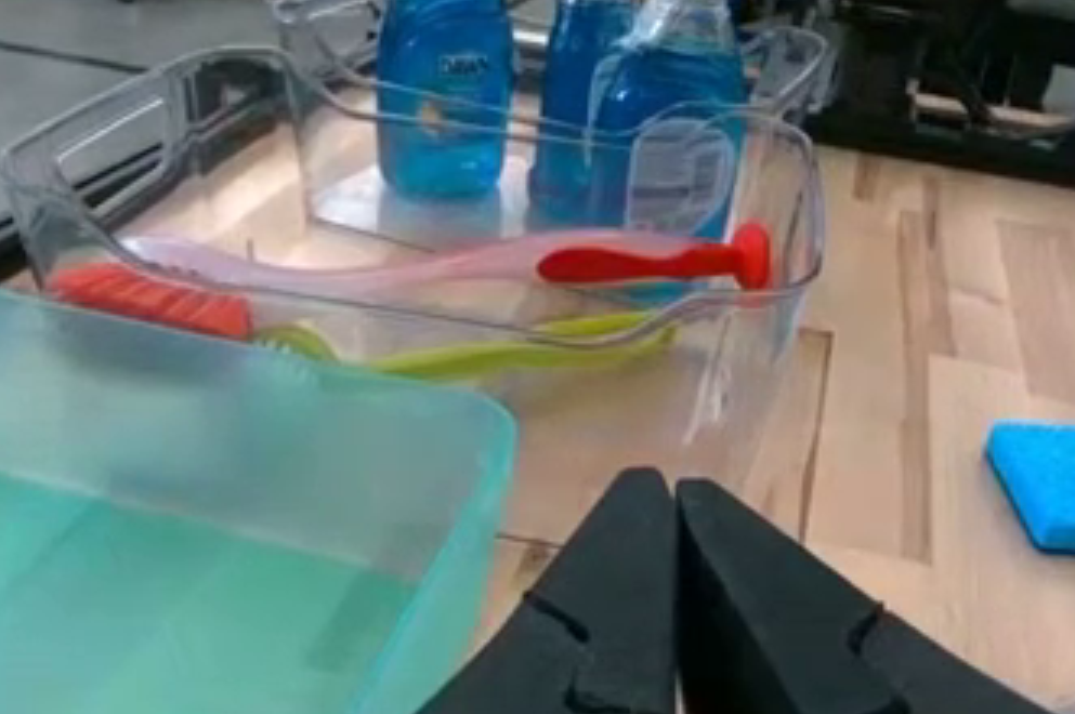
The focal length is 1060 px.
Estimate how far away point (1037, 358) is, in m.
0.497
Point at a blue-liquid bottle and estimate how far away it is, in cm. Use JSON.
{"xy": [443, 40], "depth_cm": 54.6}
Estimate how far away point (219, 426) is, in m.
0.350
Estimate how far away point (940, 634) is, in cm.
34.7
